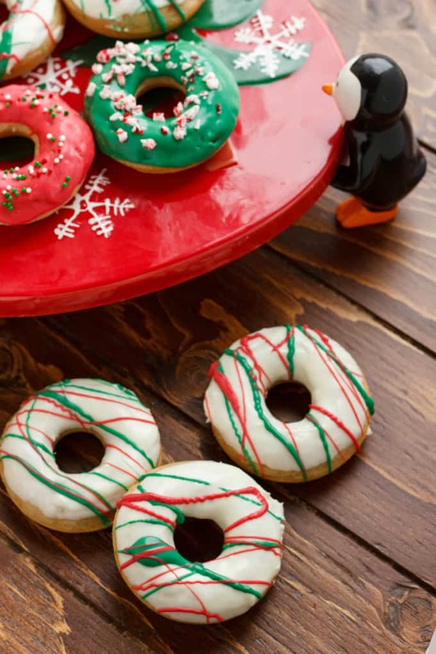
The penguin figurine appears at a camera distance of 65.1 cm.
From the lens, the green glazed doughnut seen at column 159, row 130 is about 63.0 cm away.
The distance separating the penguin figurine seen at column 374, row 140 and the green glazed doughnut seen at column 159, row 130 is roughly 11.3 cm.
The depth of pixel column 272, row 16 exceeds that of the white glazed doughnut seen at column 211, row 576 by 10.4 cm.
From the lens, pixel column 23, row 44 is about 65.3 cm away.
